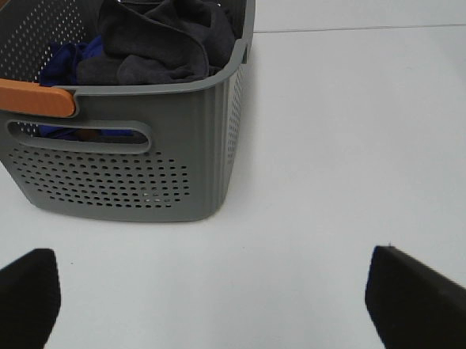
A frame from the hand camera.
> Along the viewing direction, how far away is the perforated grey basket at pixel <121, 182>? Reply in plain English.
The estimated depth of the perforated grey basket at pixel <121, 182> from the camera is 37.7 cm.
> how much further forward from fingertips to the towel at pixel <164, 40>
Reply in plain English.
Counting only the direction the gripper points, the towel at pixel <164, 40> is ahead of the jaw tips by 37.2 cm.
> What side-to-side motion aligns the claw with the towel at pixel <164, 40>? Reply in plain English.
The side offset from the fingertips to the towel at pixel <164, 40> works out to 5.1 cm to the left.
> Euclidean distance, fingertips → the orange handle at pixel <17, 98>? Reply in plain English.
Right now, the orange handle at pixel <17, 98> is 24.2 cm from the gripper tips.
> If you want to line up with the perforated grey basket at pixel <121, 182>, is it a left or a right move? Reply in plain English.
The perforated grey basket at pixel <121, 182> lies to the gripper's left.
